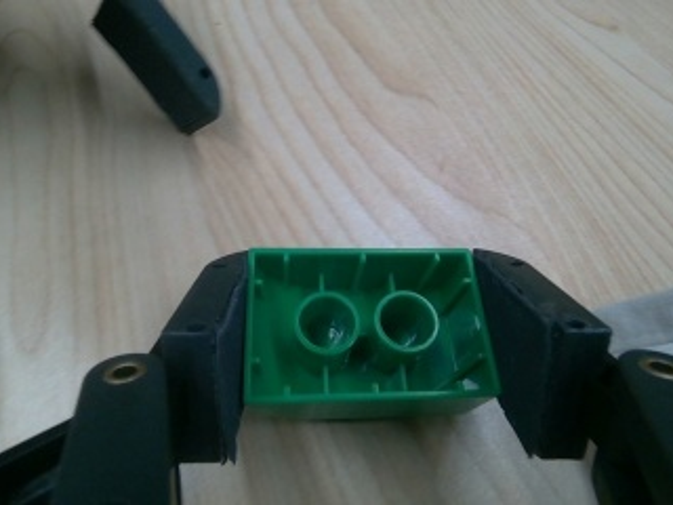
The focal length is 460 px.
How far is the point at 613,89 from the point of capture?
170 mm

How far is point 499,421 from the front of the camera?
0.347ft

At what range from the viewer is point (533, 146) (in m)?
0.152

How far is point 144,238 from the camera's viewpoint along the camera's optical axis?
0.121 meters

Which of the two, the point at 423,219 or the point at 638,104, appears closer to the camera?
the point at 423,219

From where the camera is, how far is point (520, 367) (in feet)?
0.250

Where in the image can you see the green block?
(362, 333)

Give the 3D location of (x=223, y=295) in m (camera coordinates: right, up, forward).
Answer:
(-0.019, -0.007, 0.076)

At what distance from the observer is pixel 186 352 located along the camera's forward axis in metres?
0.065

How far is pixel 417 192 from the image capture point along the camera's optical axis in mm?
137

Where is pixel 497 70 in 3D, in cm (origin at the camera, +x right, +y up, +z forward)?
(5.9, 6.7, 17.0)

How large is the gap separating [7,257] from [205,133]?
0.065 metres

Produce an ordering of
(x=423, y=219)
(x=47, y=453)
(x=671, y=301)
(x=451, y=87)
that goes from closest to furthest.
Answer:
(x=47, y=453)
(x=671, y=301)
(x=423, y=219)
(x=451, y=87)

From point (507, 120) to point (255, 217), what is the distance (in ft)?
0.304

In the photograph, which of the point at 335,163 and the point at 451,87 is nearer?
the point at 335,163

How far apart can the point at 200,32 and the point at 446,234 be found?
117 mm

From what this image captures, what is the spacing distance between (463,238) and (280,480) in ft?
0.258

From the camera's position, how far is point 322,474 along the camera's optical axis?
0.096m
